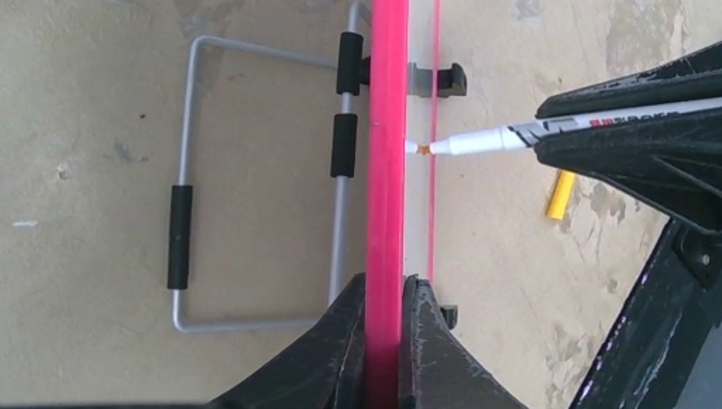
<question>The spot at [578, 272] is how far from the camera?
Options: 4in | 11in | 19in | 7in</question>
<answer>19in</answer>
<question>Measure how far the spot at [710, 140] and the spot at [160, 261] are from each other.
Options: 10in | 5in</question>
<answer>10in</answer>
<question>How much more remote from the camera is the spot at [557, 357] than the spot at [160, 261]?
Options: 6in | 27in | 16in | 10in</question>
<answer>6in</answer>
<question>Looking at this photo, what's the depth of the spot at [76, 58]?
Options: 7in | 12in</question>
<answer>12in</answer>
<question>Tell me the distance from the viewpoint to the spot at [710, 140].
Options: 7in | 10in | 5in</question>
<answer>7in</answer>
